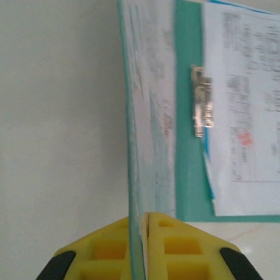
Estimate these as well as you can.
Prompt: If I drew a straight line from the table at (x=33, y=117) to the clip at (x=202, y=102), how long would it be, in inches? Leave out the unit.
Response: 8.3

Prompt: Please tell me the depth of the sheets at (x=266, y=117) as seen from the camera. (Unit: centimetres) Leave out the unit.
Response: 31.5

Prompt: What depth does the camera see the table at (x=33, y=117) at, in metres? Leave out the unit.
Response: 0.265

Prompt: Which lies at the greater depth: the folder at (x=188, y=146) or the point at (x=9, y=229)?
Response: folder at (x=188, y=146)

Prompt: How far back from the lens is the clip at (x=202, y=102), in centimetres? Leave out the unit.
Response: 30.1

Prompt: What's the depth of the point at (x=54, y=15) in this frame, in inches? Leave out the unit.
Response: 11.5

